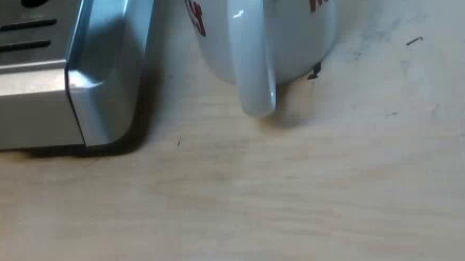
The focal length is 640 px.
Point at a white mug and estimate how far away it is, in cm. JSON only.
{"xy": [260, 5], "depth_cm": 28.6}
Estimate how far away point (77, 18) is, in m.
0.346
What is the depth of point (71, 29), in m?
0.342
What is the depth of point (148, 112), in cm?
37.8
